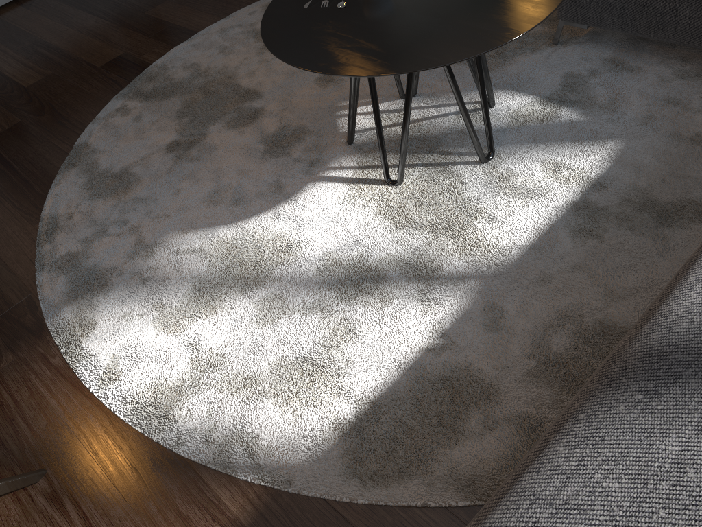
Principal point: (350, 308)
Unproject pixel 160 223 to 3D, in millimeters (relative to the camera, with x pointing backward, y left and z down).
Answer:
(-1983, 625, -280)

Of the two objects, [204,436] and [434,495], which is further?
[204,436]

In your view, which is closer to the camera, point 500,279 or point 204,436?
point 204,436

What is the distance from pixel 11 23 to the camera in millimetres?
3506

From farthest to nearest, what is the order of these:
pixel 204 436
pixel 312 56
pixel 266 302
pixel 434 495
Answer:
1. pixel 266 302
2. pixel 312 56
3. pixel 204 436
4. pixel 434 495

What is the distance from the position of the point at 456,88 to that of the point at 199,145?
1017 mm

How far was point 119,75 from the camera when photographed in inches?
110

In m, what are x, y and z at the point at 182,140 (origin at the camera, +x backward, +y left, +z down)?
(-2.30, 0.64, -0.64)

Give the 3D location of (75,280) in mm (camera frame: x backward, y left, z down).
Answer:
(-1881, 854, -87)

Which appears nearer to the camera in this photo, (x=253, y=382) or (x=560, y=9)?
(x=253, y=382)

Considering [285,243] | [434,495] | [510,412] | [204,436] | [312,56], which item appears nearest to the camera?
[434,495]

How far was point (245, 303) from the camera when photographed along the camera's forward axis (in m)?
1.67

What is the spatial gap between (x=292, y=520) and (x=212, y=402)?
373mm

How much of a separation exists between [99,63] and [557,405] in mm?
2695

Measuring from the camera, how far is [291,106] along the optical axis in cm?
230

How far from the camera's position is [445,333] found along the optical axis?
1475 millimetres

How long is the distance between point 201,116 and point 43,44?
57.6 inches

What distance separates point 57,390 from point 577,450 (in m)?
1.35

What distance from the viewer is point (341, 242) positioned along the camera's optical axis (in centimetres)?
175

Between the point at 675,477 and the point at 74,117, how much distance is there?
265 centimetres

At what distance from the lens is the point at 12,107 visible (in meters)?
2.79

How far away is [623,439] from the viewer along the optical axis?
2.61ft

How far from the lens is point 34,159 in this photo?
7.99ft
